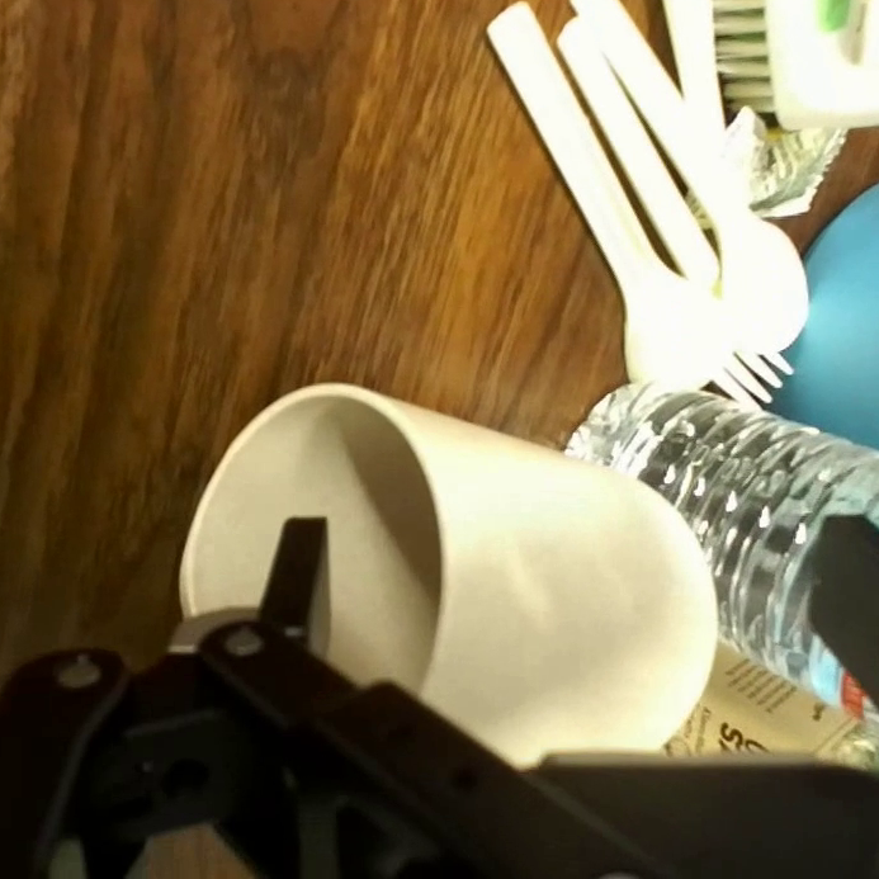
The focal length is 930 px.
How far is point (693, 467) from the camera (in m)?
0.252
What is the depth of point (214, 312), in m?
0.196
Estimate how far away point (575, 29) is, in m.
0.226
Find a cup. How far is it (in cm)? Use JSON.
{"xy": [518, 566], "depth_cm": 16.6}
